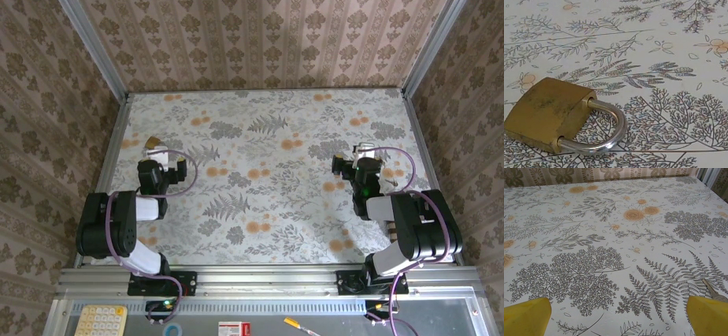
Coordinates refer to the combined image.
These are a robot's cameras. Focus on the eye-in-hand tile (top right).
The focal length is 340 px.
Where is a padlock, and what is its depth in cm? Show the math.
Pixel: (552, 112)
Edges: (515, 105), (623, 135)
Apparent size = √((623 − 515)² + (135 − 105)²) = 112 px
Actual size ≈ 7.1 cm
Distance = focal length × actual size / apparent size = 340 × 7.1 / 112 = 21.6 cm
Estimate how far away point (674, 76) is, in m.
0.236
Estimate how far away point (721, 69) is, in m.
0.234
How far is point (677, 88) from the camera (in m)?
0.228
